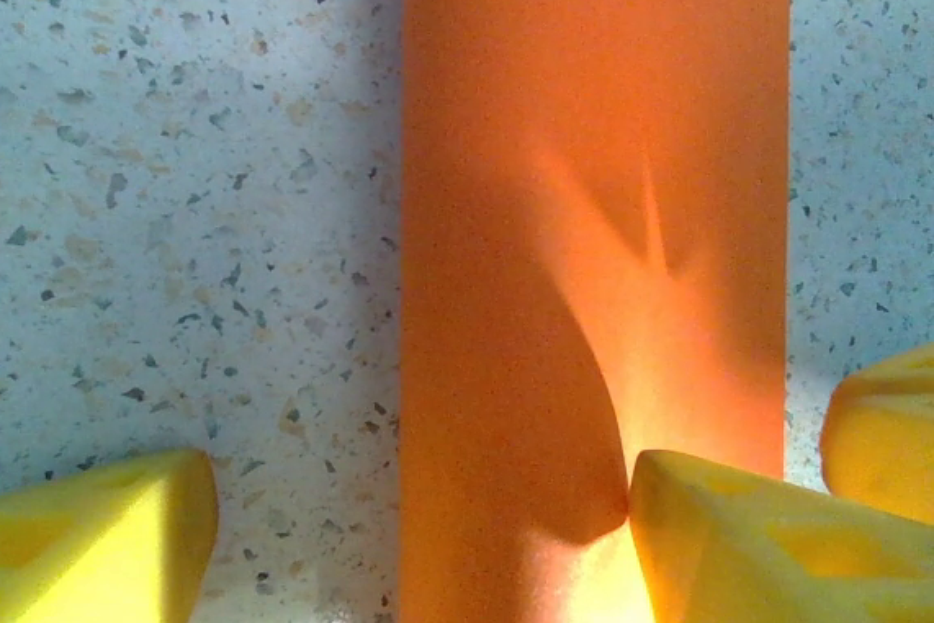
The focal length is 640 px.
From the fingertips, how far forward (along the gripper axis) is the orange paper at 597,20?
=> 1.5 inches from the fingertips.
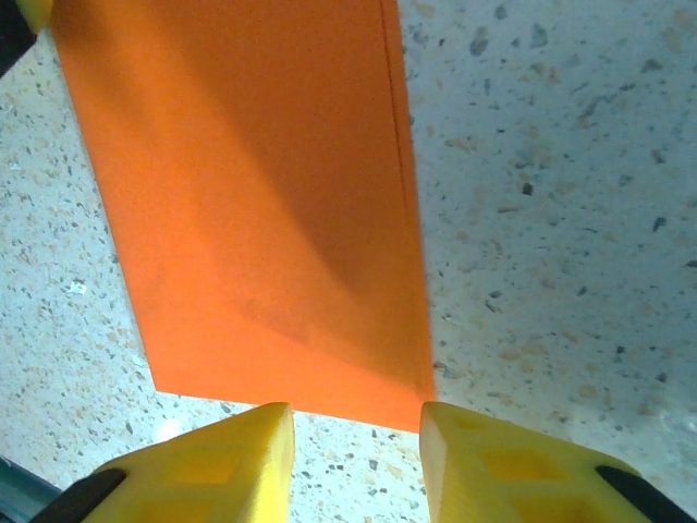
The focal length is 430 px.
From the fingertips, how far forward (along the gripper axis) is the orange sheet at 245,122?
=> 1.5 inches from the fingertips.
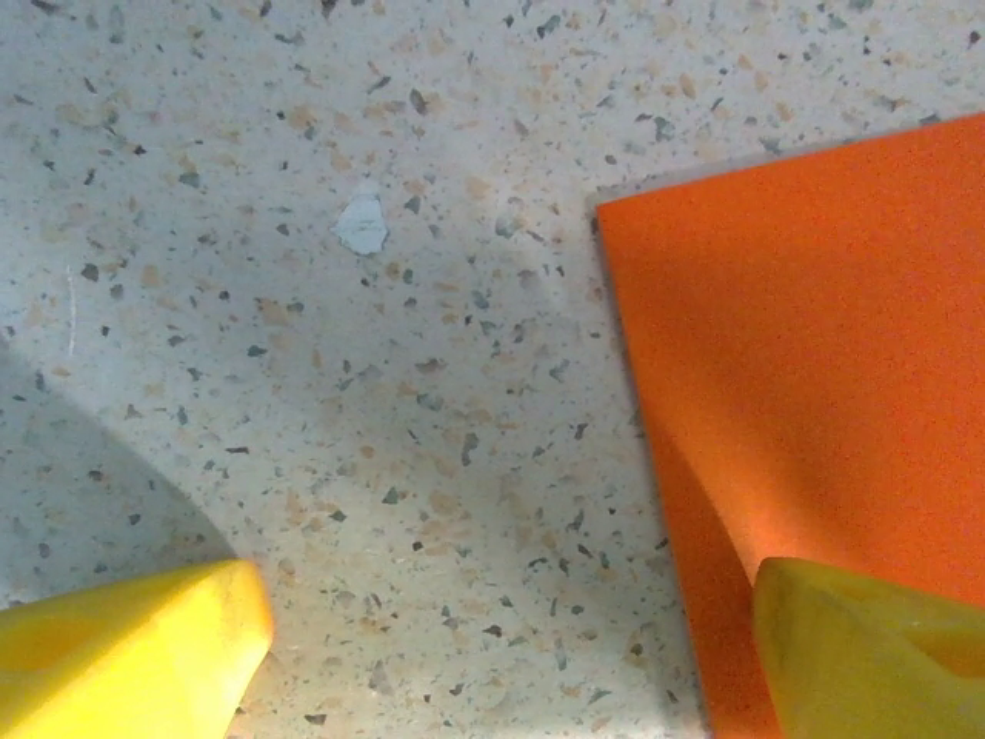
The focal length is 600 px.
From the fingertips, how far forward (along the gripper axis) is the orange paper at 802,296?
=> 0.8 inches from the fingertips.
